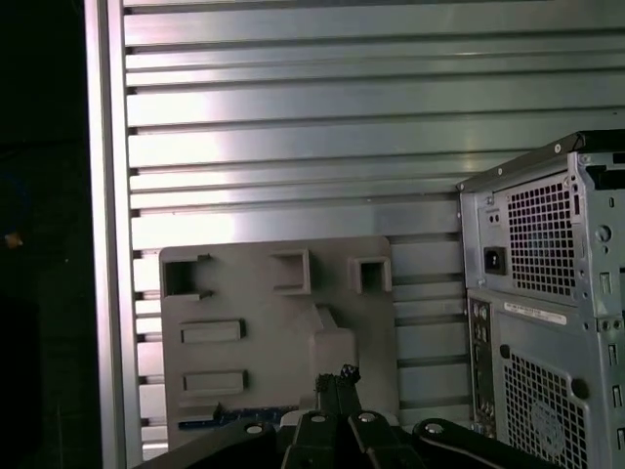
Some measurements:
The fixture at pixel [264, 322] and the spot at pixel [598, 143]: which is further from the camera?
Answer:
The fixture at pixel [264, 322]
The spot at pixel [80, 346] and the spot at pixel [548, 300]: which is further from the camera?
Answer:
The spot at pixel [80, 346]
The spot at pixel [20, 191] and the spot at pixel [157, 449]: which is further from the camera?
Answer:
The spot at pixel [20, 191]
